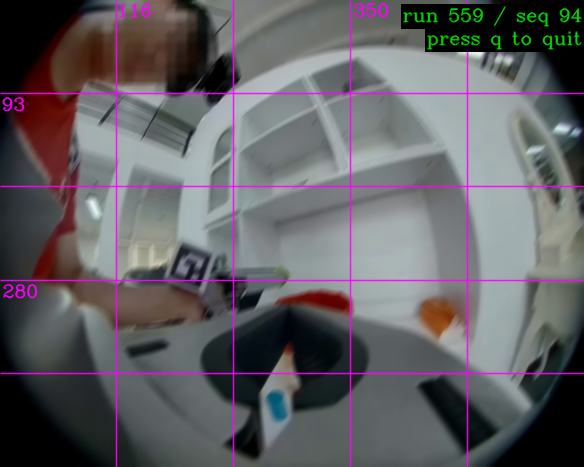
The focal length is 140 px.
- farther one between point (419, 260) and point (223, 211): Point (223, 211)
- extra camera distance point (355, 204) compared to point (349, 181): 16 centimeters
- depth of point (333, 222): 55 centimeters
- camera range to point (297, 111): 62 centimeters
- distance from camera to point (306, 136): 51 centimeters
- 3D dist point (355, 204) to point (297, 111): 61 centimeters
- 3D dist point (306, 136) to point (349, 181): 32 centimeters
